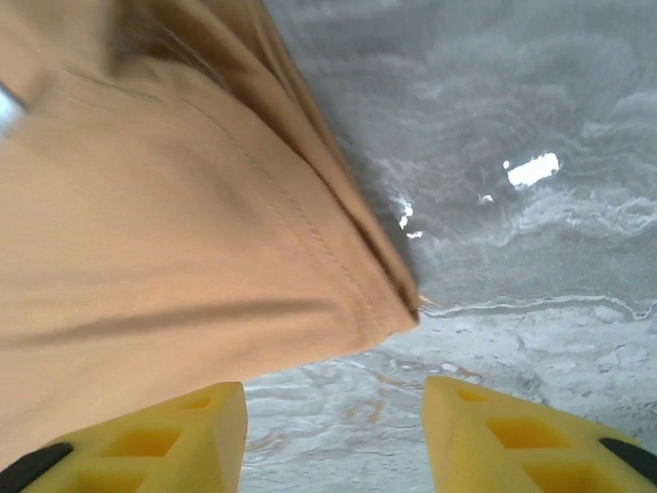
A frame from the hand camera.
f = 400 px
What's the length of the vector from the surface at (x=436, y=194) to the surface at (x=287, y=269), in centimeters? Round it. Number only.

5

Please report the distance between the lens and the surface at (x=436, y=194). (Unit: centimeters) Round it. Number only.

11

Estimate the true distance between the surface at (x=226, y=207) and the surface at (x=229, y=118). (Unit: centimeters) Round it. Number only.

3

